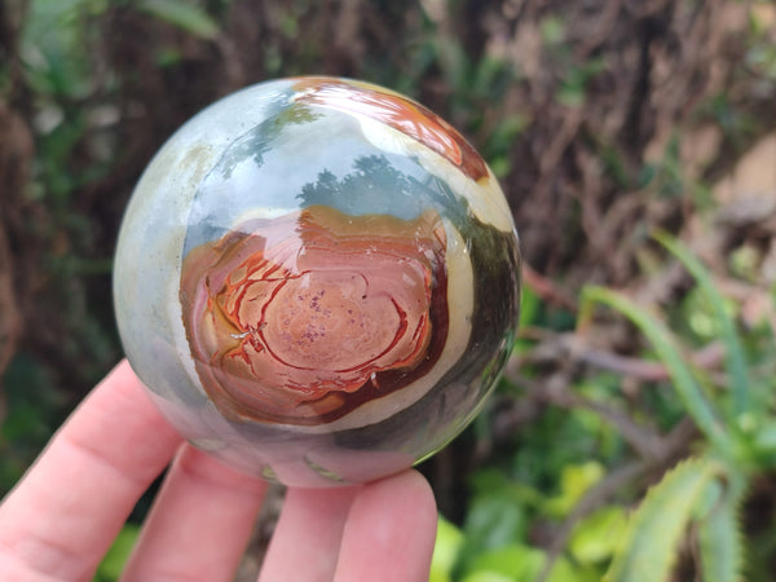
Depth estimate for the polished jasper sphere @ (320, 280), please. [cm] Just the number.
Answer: 16.5
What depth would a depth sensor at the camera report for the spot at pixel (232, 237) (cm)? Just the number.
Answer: 16.8
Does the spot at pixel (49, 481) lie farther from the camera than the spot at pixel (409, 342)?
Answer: yes
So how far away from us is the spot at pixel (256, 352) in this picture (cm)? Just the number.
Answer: 16.9
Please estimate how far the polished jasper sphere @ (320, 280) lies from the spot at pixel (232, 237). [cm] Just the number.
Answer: 1.6
